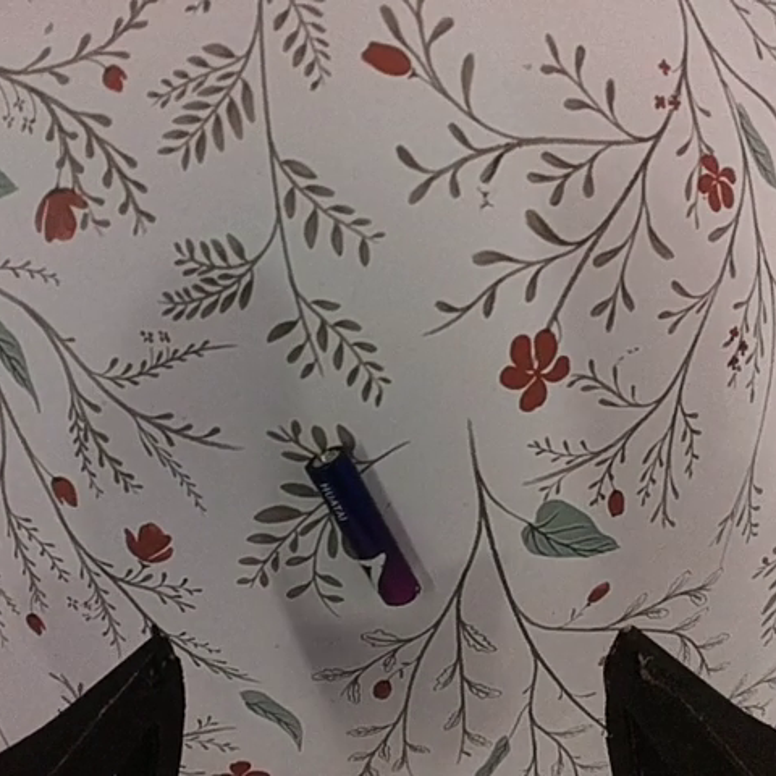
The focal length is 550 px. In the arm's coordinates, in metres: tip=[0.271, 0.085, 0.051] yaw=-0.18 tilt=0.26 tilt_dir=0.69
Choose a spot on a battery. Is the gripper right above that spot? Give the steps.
Battery: at (335, 472)
Going straight down, the gripper lands at: (367, 574)
Error right in the picture ~ -0.005 m
Error up in the picture ~ 0.028 m
Picture right, in the arm's axes = (cos(yaw), sin(yaw)) = (cos(-0.18), sin(-0.18)) = (0.984, -0.179)
Picture up, in the arm's axes = (-sin(yaw), cos(yaw)) = (0.179, 0.984)
Move = error right * picture right + error up * picture up = -0.005 * (0.984, -0.179) + 0.028 * (0.179, 0.984) = (0.000, 0.028) m
New position = tip + move = (0.271, 0.085) + (0.000, 0.028) = (0.271, 0.113) m
Length of the move = sqrt(0.000**2 + 0.028**2) = 0.028 m
Lined up (within 0.02 m)? 0.028 >= 0.02, so no
